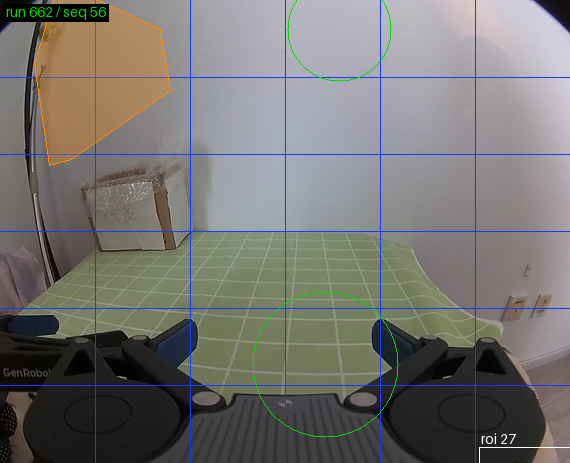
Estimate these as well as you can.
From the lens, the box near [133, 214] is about 44.7 cm away.
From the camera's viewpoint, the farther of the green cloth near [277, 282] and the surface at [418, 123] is the surface at [418, 123].
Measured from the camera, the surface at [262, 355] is 24.4 cm away.
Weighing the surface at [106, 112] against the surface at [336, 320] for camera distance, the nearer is the surface at [336, 320].
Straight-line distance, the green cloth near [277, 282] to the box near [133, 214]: 31.1 cm.
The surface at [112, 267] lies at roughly 43.2 cm from the camera.
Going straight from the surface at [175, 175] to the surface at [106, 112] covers 27.9 cm.
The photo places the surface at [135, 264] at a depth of 44.3 cm.
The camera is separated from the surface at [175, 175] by 49.5 cm.
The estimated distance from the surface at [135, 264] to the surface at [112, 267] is 5.2 cm.
